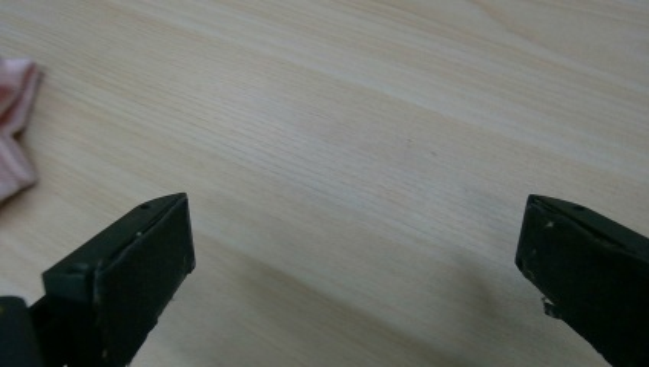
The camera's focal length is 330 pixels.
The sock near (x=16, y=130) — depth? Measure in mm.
Roughly 140 mm from the viewpoint.
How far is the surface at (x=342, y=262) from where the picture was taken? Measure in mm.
About 114 mm from the camera.
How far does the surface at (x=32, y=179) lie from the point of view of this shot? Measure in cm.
That's 13.5 cm.
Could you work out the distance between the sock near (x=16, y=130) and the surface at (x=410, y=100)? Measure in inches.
Somewhere around 6.6 in.
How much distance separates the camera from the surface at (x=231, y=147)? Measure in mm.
134 mm.
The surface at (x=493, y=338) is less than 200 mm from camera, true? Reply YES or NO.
YES
